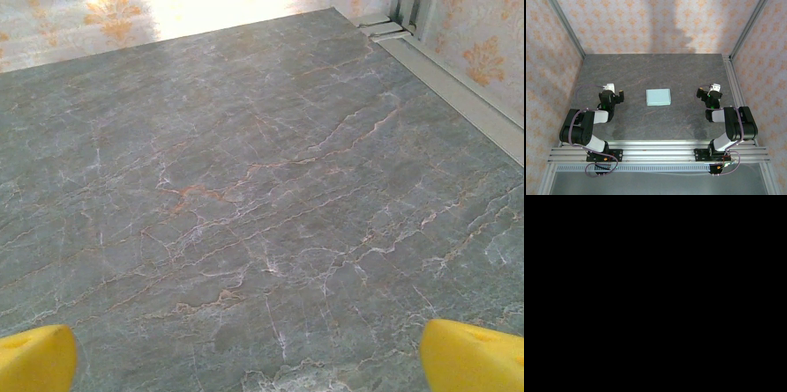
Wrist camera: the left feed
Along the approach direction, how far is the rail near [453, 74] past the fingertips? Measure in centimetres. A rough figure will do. I'd say 28 cm.
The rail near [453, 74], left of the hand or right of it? Looks like right.
